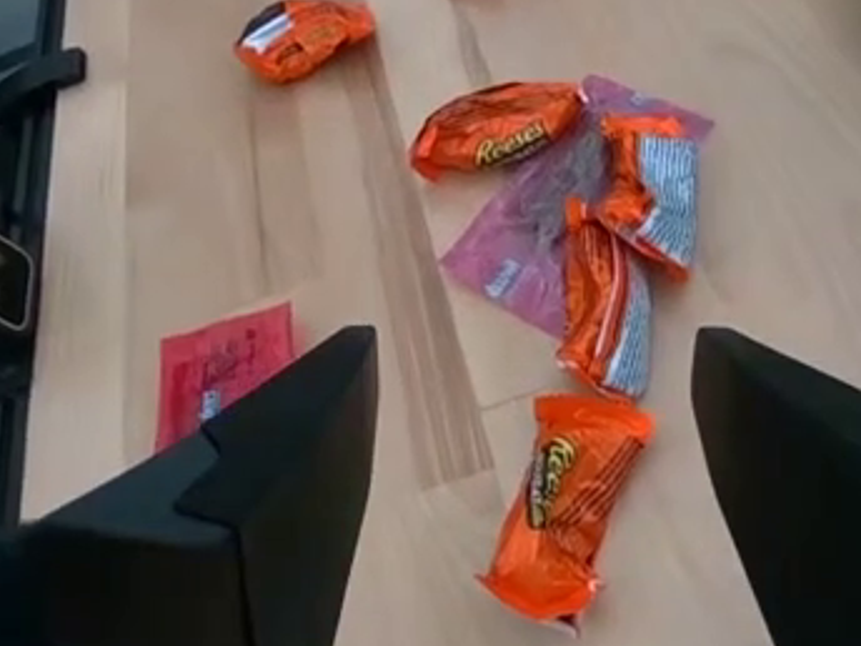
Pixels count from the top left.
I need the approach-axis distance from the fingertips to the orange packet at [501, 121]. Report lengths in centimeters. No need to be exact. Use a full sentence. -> Looking down the gripper's axis, the fingertips are behind the orange packet at [501, 121] by 23cm.
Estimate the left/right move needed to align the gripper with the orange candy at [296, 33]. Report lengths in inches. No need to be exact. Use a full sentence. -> The lateral move that lines the hand up with the orange candy at [296, 33] is 4in to the left.
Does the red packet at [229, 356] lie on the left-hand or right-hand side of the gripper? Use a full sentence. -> With the gripper as reference, the red packet at [229, 356] sits to the left.
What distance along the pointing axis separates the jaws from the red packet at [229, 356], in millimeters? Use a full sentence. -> To be level with the red packet at [229, 356], the gripper must still advance 191mm.
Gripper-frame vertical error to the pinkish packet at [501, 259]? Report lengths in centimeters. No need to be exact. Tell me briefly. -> Move 7cm down.
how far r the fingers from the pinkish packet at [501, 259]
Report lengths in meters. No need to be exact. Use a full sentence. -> Measured at the fingertips, my distance to the pinkish packet at [501, 259] is 0.21m.
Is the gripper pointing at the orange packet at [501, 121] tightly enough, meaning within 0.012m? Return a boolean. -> False
